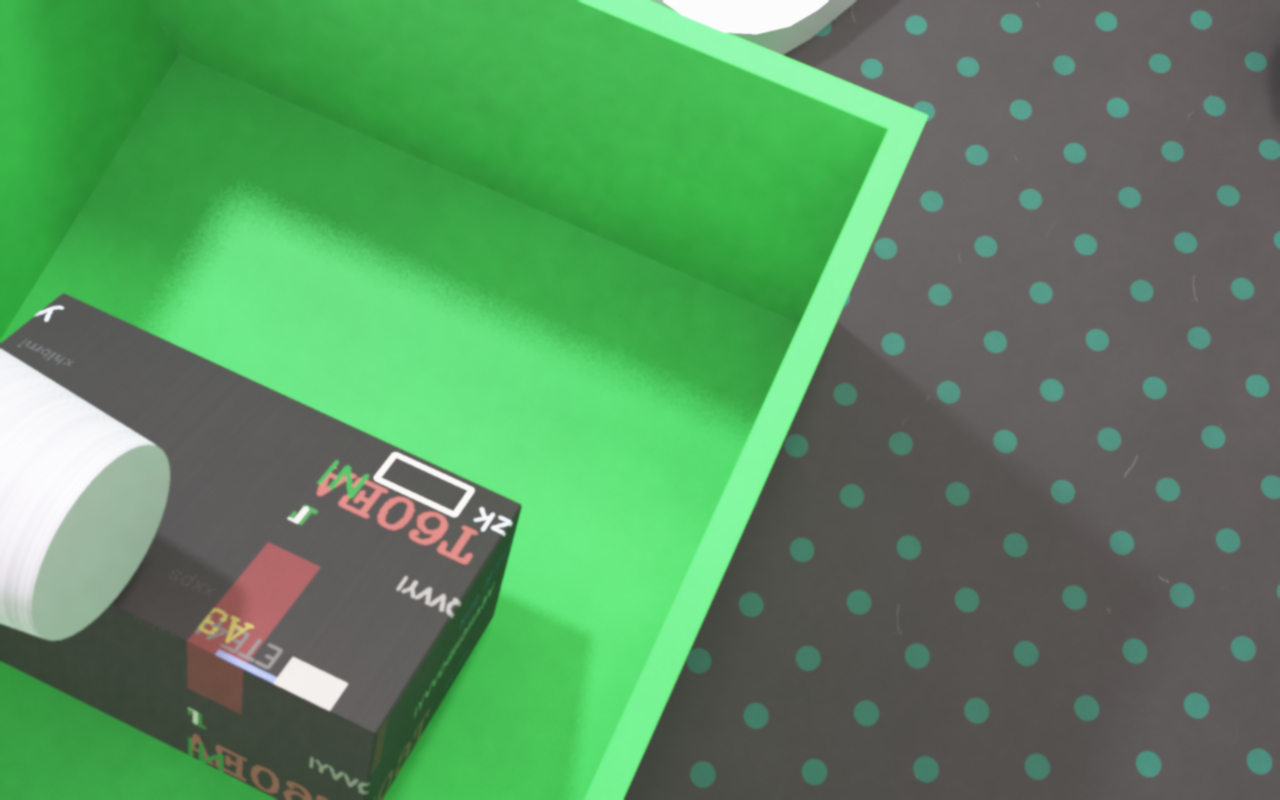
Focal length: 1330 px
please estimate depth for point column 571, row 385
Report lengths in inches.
20.1 inches
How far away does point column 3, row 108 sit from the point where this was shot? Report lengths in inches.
18.1 inches
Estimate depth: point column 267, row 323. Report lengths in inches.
20.4 inches
